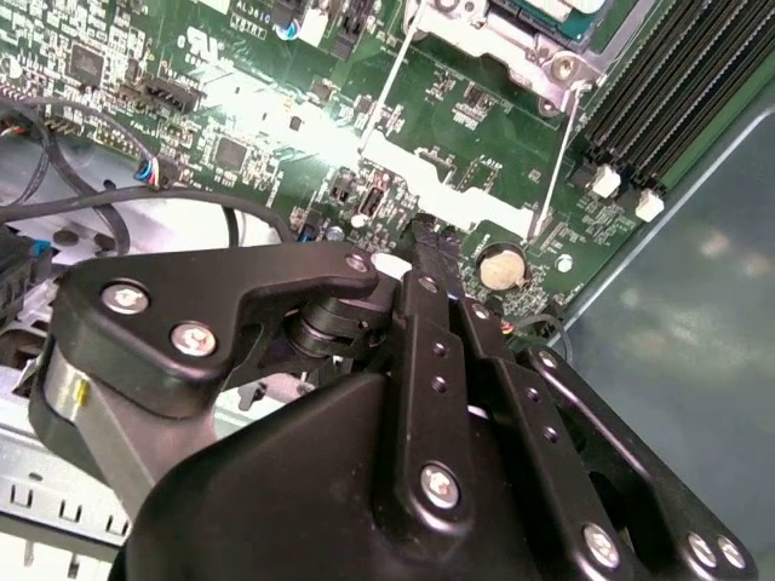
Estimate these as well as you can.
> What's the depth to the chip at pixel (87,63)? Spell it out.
eighteen centimetres
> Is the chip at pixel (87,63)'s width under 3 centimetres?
yes
